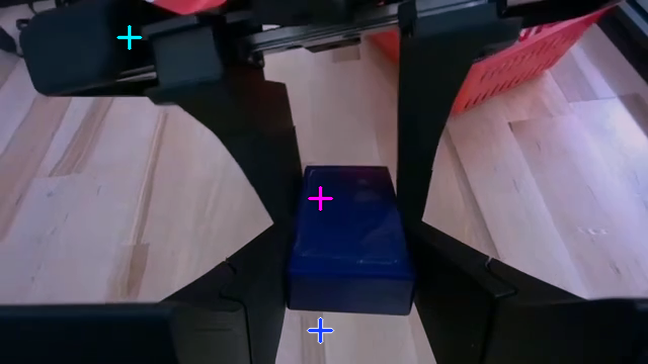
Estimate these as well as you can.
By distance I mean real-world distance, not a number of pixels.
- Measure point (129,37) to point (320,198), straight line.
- 7.7 centimeters
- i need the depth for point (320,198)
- 11.2 centimeters
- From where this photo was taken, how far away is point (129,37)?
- 9.9 centimeters
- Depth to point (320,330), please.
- 17.0 centimeters
